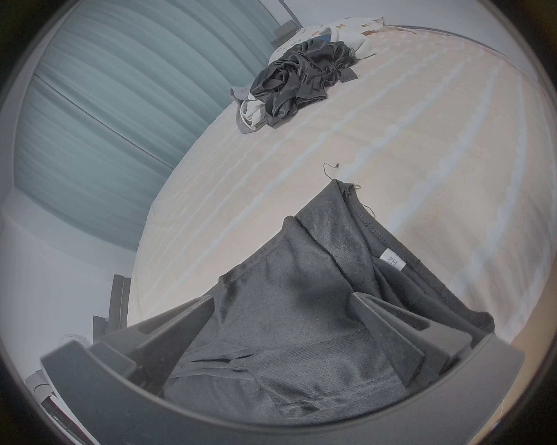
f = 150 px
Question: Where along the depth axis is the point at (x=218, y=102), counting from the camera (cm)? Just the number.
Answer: 109.0

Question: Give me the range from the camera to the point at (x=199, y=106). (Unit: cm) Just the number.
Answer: 105.5

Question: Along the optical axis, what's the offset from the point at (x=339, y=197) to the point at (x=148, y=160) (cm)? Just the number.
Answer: 102.7

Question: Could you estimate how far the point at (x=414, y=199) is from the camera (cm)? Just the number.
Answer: 11.0

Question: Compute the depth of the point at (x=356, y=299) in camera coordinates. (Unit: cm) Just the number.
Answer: 8.2

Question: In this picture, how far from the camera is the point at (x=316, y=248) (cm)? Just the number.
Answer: 14.6

